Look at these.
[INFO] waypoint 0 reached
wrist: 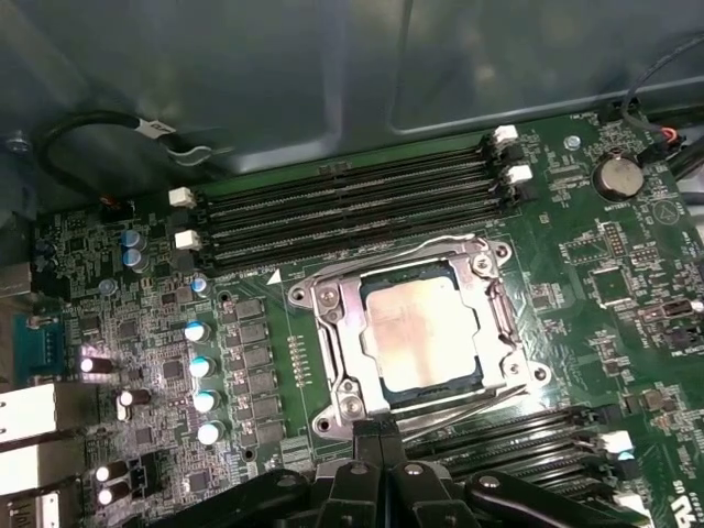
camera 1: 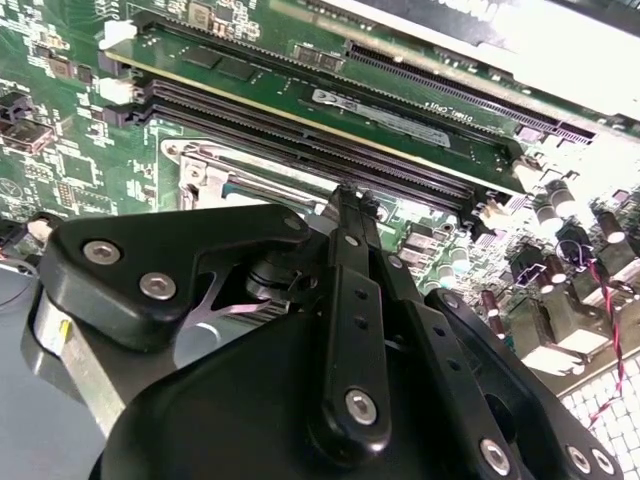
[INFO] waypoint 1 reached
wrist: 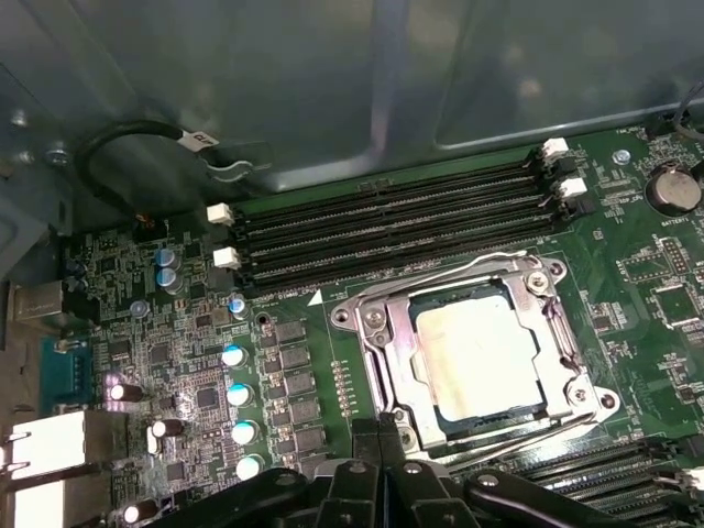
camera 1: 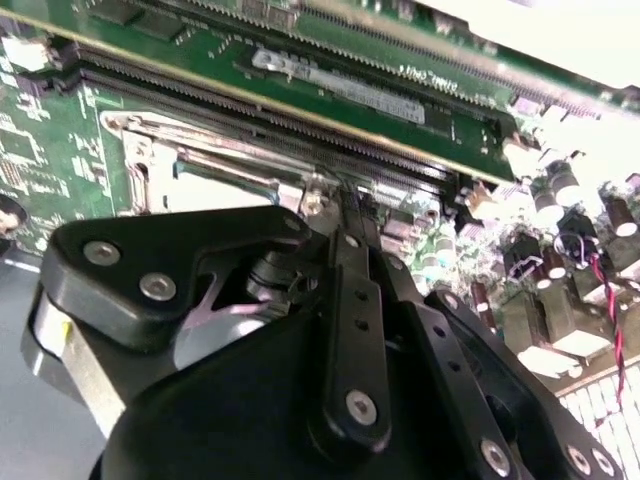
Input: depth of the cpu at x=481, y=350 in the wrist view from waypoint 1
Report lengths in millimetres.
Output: 168 mm.
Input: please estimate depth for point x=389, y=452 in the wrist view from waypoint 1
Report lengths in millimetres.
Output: 128 mm.
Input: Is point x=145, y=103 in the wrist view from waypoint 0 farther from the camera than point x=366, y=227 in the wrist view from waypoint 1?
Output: No.
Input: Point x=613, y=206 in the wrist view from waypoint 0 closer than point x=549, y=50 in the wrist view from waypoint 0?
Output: No.
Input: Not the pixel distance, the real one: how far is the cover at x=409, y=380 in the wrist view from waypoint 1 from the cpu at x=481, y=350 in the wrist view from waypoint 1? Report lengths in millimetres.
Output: 30 mm.
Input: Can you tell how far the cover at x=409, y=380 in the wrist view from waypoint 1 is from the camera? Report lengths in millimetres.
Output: 166 mm.
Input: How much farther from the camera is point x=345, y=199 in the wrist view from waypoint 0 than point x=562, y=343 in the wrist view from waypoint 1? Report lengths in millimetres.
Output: 30 mm.
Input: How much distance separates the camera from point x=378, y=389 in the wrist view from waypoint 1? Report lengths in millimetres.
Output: 168 mm.
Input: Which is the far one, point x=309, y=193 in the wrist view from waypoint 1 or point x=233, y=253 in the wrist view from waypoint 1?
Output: Point x=309, y=193 in the wrist view from waypoint 1.
